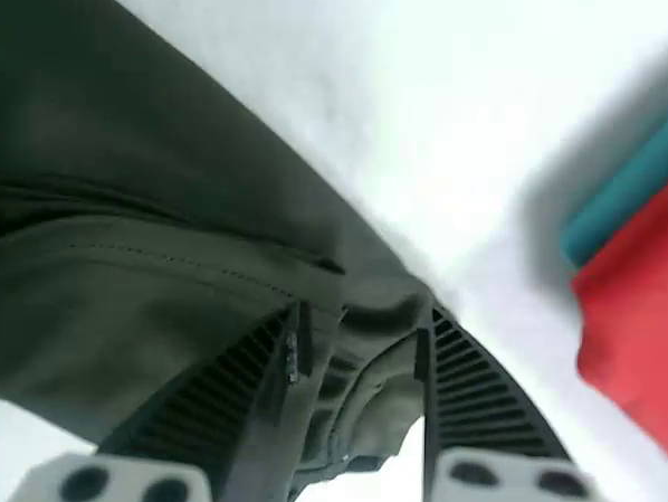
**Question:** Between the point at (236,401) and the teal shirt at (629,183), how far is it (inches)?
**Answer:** 4.9

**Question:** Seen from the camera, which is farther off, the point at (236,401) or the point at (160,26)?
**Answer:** point at (160,26)

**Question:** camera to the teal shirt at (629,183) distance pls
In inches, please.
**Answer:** 5.7

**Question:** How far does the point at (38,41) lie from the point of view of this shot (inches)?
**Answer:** 5.5

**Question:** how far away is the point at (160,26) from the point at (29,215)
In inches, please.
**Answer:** 2.6

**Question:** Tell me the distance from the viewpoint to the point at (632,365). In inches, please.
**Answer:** 5.4

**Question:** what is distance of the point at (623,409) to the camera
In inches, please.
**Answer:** 5.7

